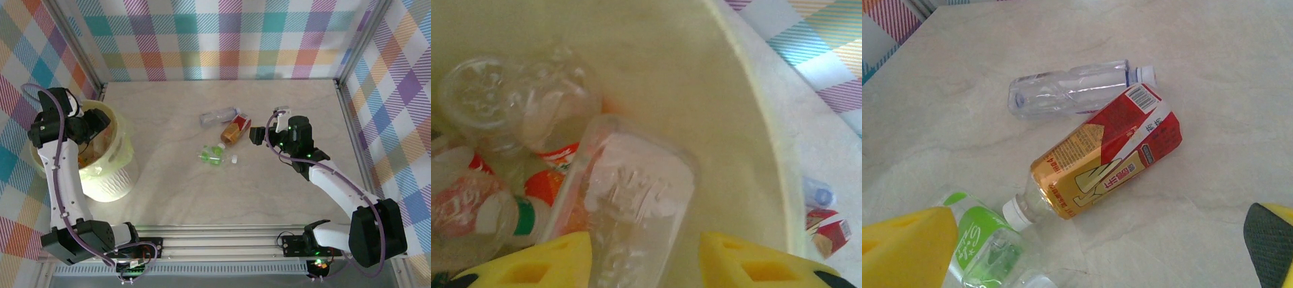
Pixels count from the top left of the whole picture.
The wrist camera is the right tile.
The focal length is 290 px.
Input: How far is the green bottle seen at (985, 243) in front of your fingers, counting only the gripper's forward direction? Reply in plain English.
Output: Along the gripper's pointing direction, the green bottle seen at (985, 243) lies ahead of the fingertips by 10.2 centimetres.
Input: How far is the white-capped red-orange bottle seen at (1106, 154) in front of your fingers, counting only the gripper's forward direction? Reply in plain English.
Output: Along the gripper's pointing direction, the white-capped red-orange bottle seen at (1106, 154) lies ahead of the fingertips by 14.4 centimetres.
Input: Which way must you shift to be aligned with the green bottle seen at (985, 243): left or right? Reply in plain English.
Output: Relative to the gripper, the green bottle seen at (985, 243) is on the left.
